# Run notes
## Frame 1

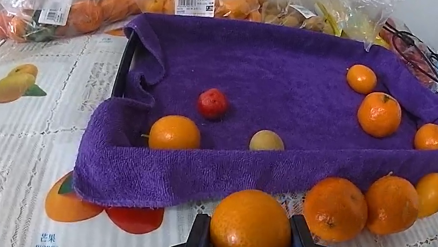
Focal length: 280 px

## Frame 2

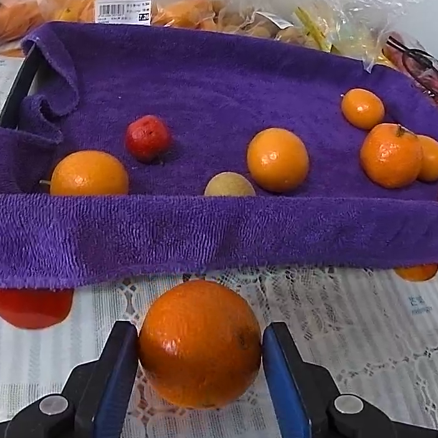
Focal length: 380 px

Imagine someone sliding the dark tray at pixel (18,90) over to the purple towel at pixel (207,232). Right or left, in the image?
Right.
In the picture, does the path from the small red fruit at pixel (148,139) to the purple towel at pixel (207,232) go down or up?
Down.
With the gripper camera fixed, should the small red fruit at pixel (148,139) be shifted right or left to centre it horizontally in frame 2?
Right.
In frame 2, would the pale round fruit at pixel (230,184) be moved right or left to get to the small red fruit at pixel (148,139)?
Left.
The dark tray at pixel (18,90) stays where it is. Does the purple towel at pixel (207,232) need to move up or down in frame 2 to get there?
Up.
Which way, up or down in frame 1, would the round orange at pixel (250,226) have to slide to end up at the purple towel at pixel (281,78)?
Up.
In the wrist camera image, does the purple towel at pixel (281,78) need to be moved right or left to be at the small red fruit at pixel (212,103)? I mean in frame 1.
Left.
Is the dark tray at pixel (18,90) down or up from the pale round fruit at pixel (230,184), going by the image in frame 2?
Up.
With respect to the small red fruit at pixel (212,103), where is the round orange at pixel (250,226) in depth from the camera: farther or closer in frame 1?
Closer.
